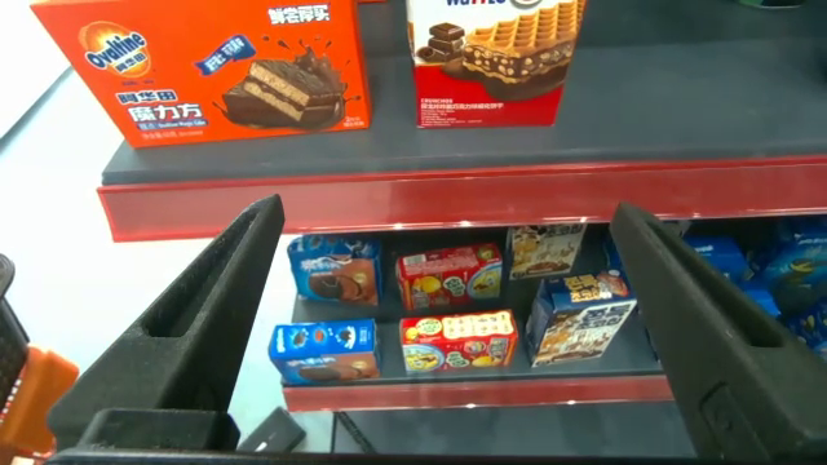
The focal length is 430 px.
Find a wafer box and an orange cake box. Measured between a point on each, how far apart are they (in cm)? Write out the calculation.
Wafer box: pixel (498, 58), depth ≈ 25.6 cm
Orange cake box: pixel (212, 65), depth ≈ 25.5 cm
Difference in the image plane ≈ 17.0 cm
Depth difference = 25.6 - 25.5 = 0.1 cm
Distance = √(difference in the image plane² + depth difference²) = √(17.0² + 0.1²) = 17.0 cm
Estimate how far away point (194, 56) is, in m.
0.25
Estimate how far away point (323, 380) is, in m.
0.57
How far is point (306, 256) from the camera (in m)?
0.61
